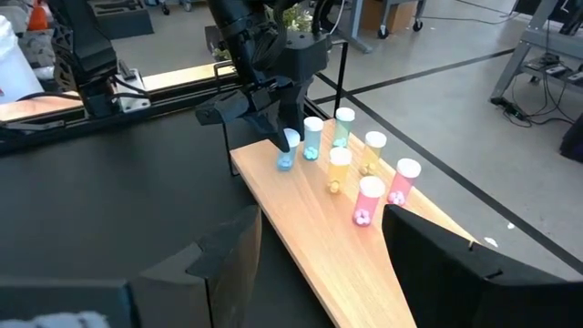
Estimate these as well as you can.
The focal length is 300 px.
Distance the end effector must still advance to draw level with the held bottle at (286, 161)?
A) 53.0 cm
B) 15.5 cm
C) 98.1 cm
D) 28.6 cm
D
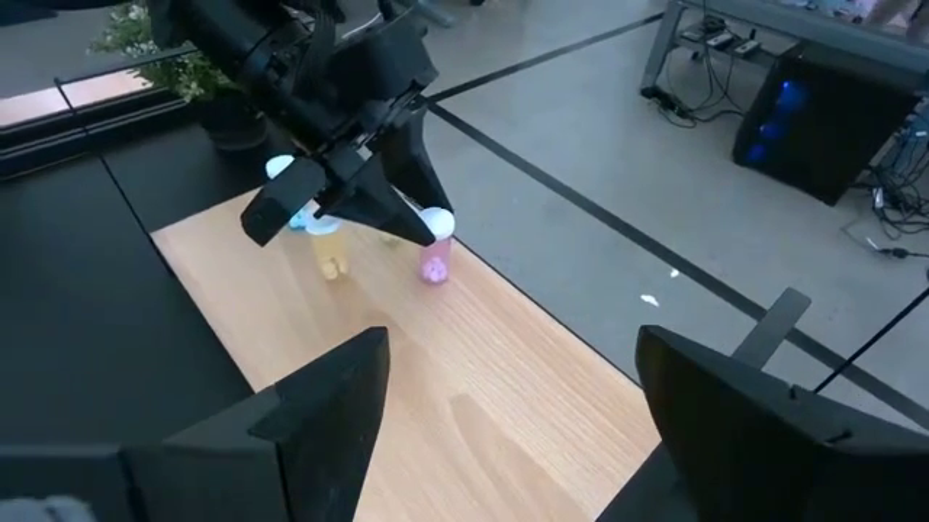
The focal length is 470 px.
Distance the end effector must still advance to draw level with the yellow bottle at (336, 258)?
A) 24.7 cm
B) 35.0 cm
A
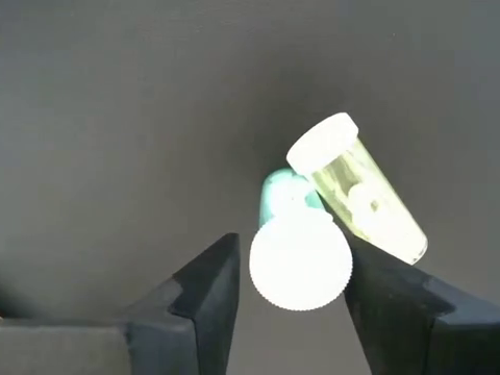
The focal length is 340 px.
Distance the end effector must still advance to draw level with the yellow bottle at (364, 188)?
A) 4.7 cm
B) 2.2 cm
B
